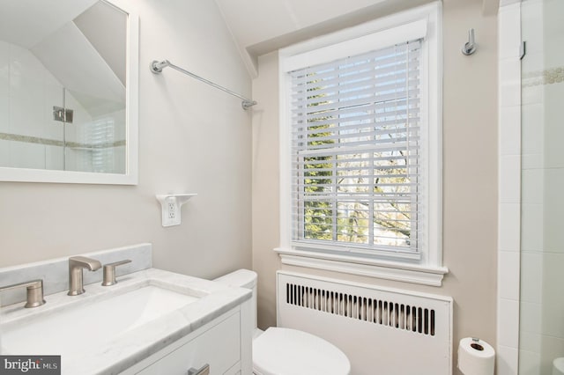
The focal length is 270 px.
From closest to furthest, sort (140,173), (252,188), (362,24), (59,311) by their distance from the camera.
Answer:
1. (59,311)
2. (140,173)
3. (362,24)
4. (252,188)

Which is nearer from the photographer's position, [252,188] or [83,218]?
[83,218]

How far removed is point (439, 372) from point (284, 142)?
148 centimetres

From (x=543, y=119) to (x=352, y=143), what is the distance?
80cm

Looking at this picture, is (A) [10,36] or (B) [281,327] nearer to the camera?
(A) [10,36]

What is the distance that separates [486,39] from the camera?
4.13 feet

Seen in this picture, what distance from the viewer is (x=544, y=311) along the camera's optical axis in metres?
1.02

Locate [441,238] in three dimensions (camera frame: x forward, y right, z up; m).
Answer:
(1.35, 0.80, -0.26)

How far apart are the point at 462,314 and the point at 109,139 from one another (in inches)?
69.4

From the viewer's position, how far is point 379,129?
149cm

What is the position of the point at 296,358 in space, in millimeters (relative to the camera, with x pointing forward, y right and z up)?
(1250, 67, -795)

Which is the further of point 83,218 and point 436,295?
point 436,295

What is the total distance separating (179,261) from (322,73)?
1.34 m

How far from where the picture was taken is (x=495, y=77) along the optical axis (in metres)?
1.24

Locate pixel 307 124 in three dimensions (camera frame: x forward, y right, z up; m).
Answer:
(1.69, 0.16, 0.40)

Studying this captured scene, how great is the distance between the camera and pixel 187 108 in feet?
4.53

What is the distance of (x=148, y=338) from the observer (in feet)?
1.96

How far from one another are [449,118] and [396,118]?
0.25m

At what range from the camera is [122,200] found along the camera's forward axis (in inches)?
43.0

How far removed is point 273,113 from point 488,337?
5.47 ft

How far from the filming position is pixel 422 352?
52.7 inches

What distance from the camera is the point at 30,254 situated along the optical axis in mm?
843

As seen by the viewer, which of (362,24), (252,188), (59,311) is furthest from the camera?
(252,188)
